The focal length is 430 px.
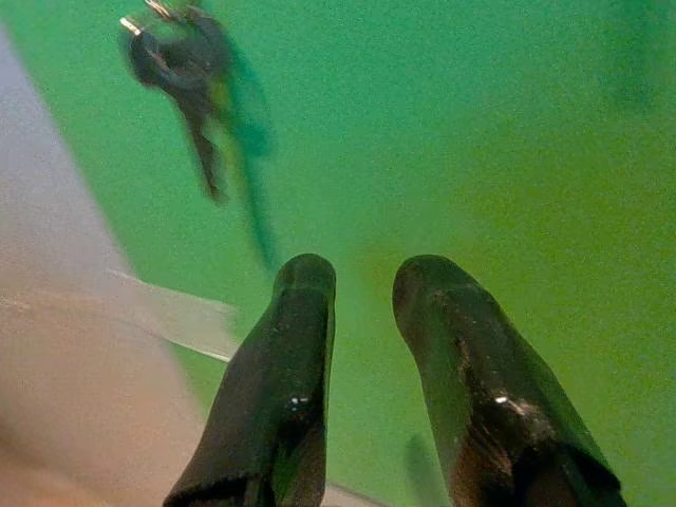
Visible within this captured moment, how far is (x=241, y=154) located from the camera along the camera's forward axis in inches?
5.47

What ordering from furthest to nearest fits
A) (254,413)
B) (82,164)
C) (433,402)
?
(82,164) > (433,402) > (254,413)

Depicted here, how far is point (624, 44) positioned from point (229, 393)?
102 mm

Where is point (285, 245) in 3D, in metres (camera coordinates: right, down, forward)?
(-0.019, -0.001, 0.152)

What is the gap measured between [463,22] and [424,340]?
7.2cm

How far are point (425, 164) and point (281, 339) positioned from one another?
72mm

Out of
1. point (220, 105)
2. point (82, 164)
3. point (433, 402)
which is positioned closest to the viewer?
point (433, 402)

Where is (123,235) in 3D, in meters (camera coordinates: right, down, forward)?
(-0.103, -0.007, 0.205)

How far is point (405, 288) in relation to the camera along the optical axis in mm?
92

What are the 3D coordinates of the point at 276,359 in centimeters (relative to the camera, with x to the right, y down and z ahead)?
(-0.9, 1.7, 6.4)

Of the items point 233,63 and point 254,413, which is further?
point 233,63

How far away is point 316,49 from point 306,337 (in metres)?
0.081

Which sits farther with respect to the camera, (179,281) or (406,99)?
(179,281)

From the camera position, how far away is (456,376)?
0.065 m

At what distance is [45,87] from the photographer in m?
0.168

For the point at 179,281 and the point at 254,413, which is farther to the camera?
the point at 179,281

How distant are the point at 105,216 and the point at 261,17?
0.135 m

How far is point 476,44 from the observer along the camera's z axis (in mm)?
99

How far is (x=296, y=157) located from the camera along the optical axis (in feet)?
0.435

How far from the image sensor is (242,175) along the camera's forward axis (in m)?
0.143

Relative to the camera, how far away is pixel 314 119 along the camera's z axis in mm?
124

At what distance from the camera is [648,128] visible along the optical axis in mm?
95
